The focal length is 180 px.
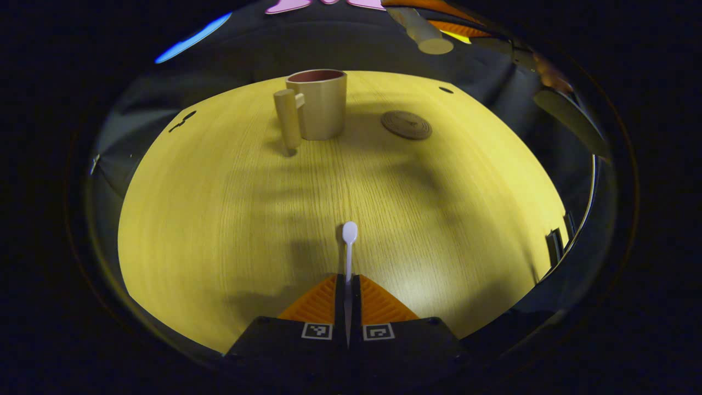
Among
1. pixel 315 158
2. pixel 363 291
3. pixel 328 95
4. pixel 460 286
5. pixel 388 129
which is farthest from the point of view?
pixel 388 129

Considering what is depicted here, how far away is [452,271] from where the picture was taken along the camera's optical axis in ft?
0.500

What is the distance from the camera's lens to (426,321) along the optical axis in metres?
0.063

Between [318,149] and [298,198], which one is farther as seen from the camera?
[318,149]

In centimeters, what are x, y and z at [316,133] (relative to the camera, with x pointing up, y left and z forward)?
(10.8, 4.6, 22.1)

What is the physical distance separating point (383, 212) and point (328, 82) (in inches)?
7.03

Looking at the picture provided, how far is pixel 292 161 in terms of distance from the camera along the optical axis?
0.703 feet

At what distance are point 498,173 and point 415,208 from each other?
0.674 ft

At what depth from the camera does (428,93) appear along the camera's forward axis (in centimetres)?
36.2

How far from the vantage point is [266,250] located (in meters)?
0.158

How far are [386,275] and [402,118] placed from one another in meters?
0.279

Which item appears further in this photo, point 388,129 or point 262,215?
point 388,129

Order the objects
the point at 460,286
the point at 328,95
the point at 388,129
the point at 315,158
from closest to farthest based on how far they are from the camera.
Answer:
1. the point at 460,286
2. the point at 328,95
3. the point at 315,158
4. the point at 388,129

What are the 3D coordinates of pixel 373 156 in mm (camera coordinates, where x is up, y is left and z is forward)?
(69, -32, 223)

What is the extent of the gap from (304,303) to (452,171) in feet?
0.817

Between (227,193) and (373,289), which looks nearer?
(373,289)

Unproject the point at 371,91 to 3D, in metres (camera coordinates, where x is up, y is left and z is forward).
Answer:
(0.295, -0.050, 0.333)

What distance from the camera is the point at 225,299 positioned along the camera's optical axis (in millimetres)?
125

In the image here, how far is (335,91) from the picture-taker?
171mm

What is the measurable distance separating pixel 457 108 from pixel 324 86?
0.378 meters

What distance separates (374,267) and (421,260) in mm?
50

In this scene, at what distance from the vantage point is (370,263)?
15.8 cm

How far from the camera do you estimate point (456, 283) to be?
0.477 ft
